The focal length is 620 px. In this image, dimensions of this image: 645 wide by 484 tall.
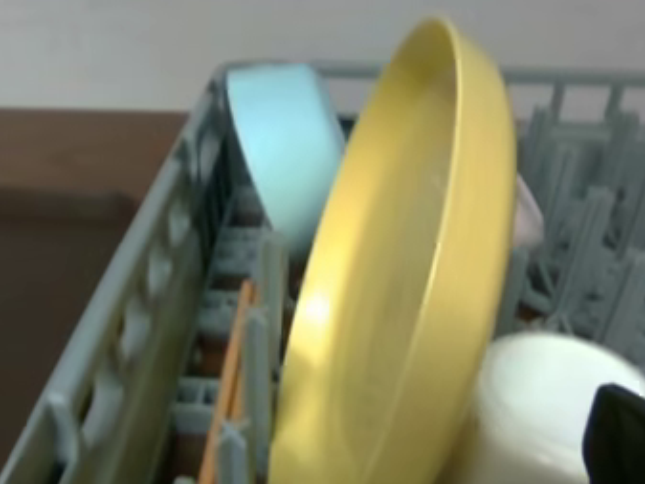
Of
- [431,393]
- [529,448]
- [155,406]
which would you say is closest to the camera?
[431,393]

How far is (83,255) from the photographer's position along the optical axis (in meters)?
0.407

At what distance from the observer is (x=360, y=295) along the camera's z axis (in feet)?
0.891

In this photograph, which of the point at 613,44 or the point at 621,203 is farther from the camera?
the point at 613,44

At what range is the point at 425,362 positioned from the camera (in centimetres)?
13.2

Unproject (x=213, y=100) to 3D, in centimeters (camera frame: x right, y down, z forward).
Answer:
(-7.1, -9.1, 39.3)

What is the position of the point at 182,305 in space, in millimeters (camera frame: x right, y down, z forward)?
(-72, 32, 313)

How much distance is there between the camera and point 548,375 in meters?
0.191

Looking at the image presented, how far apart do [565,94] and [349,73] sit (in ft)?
0.610

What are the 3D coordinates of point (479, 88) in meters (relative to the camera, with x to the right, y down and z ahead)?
(0.037, -0.037, 0.152)

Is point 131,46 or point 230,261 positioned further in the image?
point 131,46

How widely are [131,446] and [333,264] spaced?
0.116 meters

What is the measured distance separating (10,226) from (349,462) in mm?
322

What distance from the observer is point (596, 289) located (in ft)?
1.195

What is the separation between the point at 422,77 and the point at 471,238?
119 mm

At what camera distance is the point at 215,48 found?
57.4cm

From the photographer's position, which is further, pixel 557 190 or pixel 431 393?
pixel 557 190

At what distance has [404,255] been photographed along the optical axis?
246mm

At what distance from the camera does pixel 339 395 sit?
0.840 feet

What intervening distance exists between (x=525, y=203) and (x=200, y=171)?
0.578 ft

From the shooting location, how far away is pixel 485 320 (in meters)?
0.134

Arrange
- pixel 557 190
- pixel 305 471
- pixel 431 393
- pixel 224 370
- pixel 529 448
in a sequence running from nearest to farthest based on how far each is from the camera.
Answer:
1. pixel 431 393
2. pixel 529 448
3. pixel 305 471
4. pixel 224 370
5. pixel 557 190

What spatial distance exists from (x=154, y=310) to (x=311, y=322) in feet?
0.230
